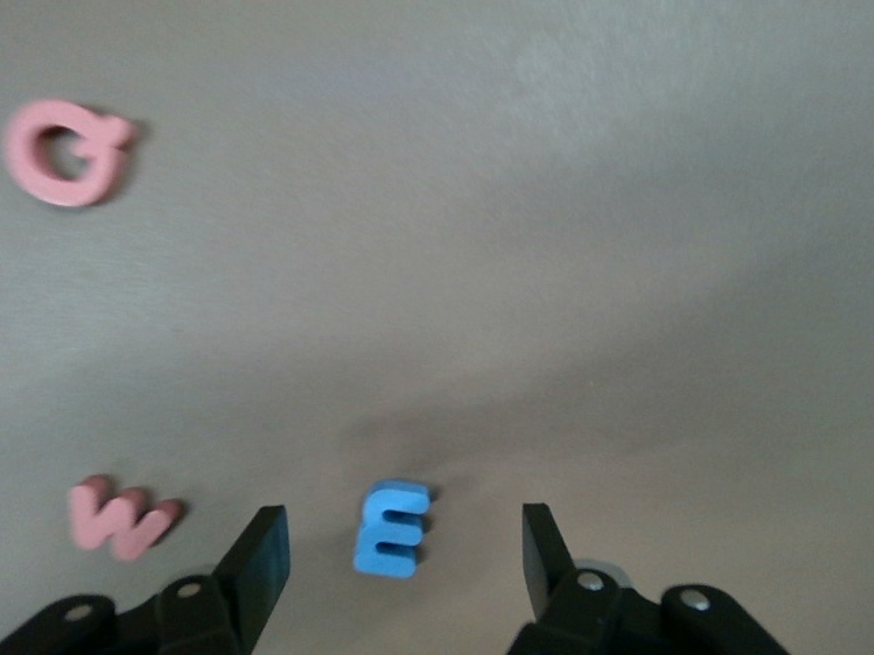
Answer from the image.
1. Along the gripper's pointing direction, how far is the fingertip plane from the rounded red letter at pixel (62, 150)?
1.0 inches.
2. Across and up/down, how far is the rounded red letter at pixel (62, 150) from where the TCP is pointing?
Left by 4.5 inches, then up by 4.6 inches.
